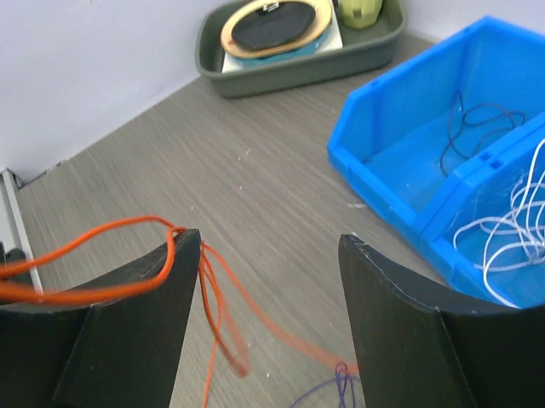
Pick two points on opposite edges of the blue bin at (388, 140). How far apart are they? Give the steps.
Physical size ≈ 24.9 cm
Edges: (360, 195), (524, 29)
Size in pixels = √((524 - 360)² + (195 - 29)²) = 233 px
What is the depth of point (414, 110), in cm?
41.7
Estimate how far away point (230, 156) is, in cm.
50.1
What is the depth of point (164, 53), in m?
0.65
